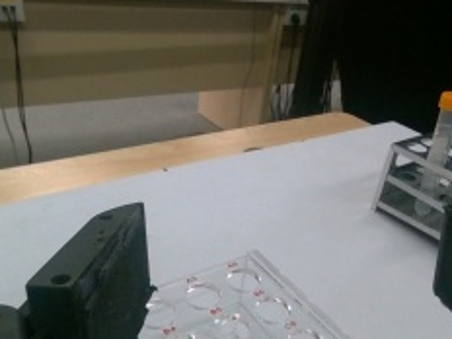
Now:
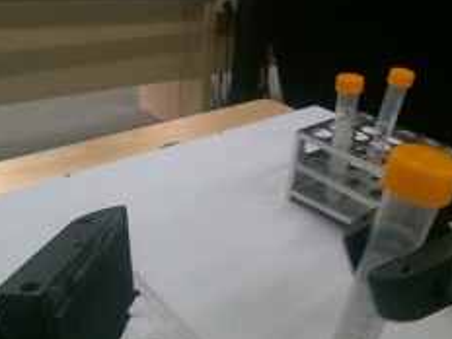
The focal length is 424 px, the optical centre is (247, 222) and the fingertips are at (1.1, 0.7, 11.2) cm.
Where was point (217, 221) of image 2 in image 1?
[306, 224]
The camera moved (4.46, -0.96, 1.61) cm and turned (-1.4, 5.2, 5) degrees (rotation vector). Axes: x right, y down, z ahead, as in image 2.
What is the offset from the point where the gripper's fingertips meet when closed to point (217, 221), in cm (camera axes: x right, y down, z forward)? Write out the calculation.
Same point in image 1: (306, 224)
Lens distortion: small
Corrected for the turn = (306, 224) rotated by (1.4, -5.2, -5) degrees = (267, 210)
Parallax in x = 267 − 217 = 50 px
Pixels from centre = 267 − 247 = 20 px
Depth = (focal length × move right − pixels from centre × move ahead) / parallax = (424 × 4.46 − 20 × 1.61) / 50 = (1891.04 − 32.2) / 50 = 1858.84 / 50 = 37.2 cm
Right of the camera = (x − centre x) × depth / focal length = (217 − 247) × 37.2 / 424 = -2.6 cm
Down from the camera = (y − centre y) × depth / focal length = (221 − 222) × 37.2 / 424 = -0.1 cm
From the fingertips = (right, down, depth) − fingertips = (-2.6, -0.1, 37.2) − (1.1, 0.7, 11.2) = (-3.7, -0.8, 26.0) cm
Between the fingers? no
